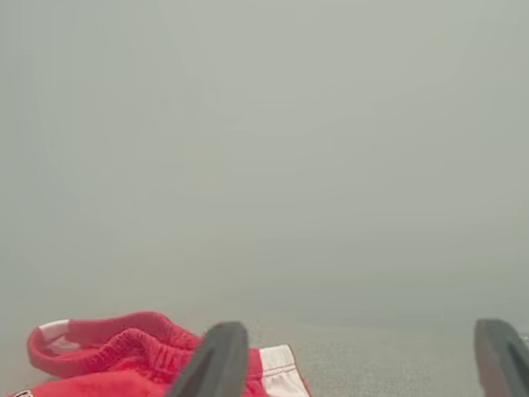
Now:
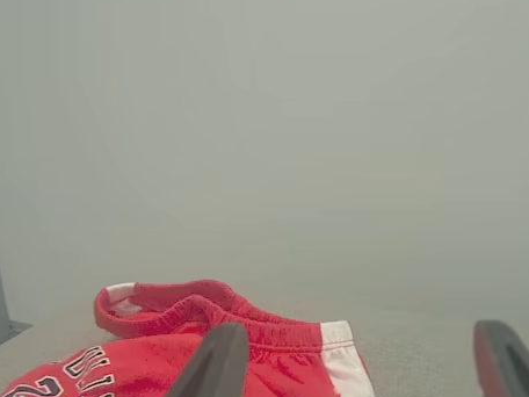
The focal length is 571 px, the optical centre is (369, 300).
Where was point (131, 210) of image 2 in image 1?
[78, 239]
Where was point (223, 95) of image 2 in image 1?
[164, 118]
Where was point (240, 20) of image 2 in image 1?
[176, 42]
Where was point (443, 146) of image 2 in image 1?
[389, 158]
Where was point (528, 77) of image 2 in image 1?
[466, 85]
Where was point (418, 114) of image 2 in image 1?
[361, 127]
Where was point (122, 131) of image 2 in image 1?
[63, 160]
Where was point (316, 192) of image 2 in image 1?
[265, 210]
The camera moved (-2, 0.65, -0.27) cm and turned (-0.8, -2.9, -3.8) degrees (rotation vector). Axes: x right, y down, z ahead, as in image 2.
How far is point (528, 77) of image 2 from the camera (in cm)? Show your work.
Match in image 1: (466, 85)
Lens distortion: small
Without the rotation = (466, 85) rotated by (0.8, 2.9, 3.8) degrees = (511, 82)
Shift in x = 511 − 528 = -17 px
Pixels from centre = 511 − 369 = 142 px
Depth = (focal length × move right − pixels from centre × move ahead) / shift = (571 × (-2) − 142 × (-0.27)) / (-17) = (-1142 − (-38.34)) / (-17) = -1103.66 / (-17) = 64.9 cm
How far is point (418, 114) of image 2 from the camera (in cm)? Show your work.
Match in image 1: (361, 127)
Lens distortion: small
Without the rotation = (361, 127) rotated by (0.8, 2.9, 3.8) degrees = (402, 119)
Shift in x = 402 − 418 = -16 px
Pixels from centre = 402 − 369 = 33 px
Depth = (focal length × move right − pixels from centre × move ahead) / shift = (571 × (-2) − 33 × (-0.27)) / (-16) = (-1142 − (-8.91)) / (-16) = -1133.09 / (-16) = 70.8 cm
